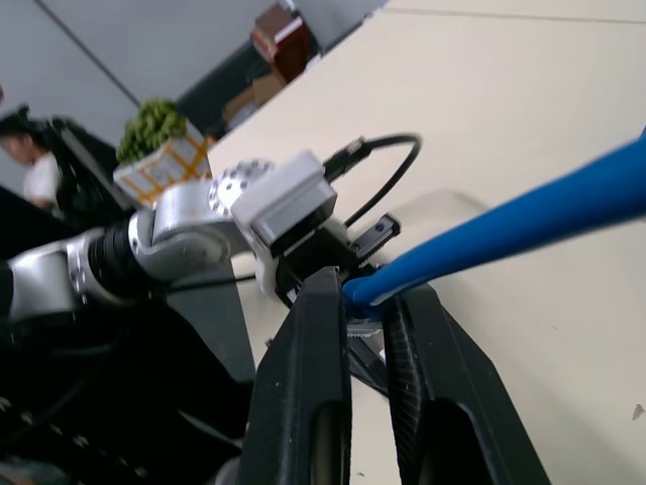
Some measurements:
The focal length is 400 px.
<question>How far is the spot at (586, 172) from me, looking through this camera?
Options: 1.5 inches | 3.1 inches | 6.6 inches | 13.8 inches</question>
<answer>1.5 inches</answer>
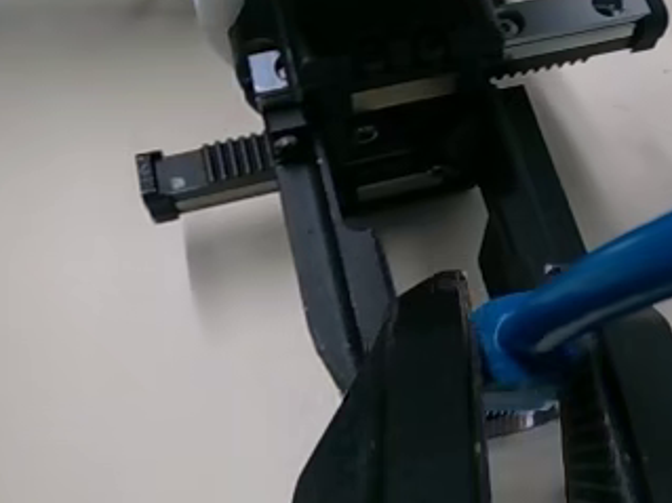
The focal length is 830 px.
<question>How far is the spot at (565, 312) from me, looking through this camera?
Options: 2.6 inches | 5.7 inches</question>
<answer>2.6 inches</answer>
